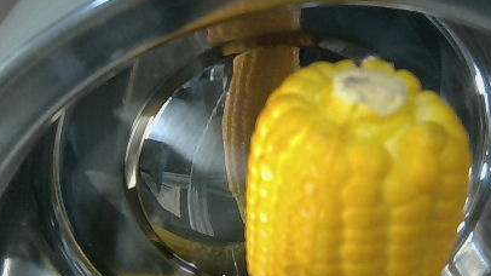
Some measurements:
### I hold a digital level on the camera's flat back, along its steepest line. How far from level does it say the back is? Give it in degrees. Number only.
30

